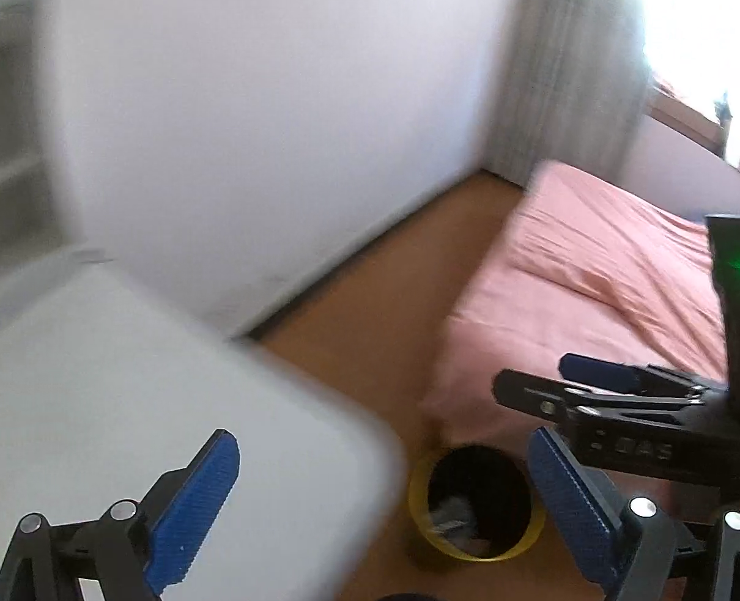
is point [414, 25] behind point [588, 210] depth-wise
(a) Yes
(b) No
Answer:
b
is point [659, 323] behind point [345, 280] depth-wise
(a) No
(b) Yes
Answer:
a
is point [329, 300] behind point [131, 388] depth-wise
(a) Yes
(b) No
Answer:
a
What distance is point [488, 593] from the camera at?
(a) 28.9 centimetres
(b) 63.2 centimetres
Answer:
b
